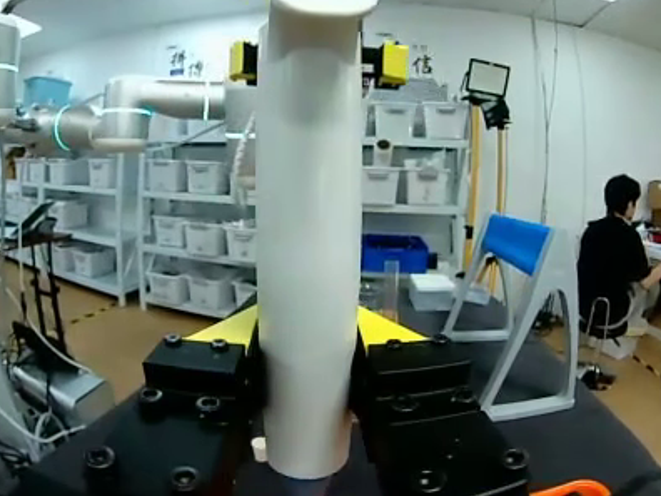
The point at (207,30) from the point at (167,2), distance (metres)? Approximately 0.49 metres.
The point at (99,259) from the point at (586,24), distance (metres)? Approximately 5.06 metres.
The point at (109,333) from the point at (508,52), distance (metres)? Approximately 3.77 metres.
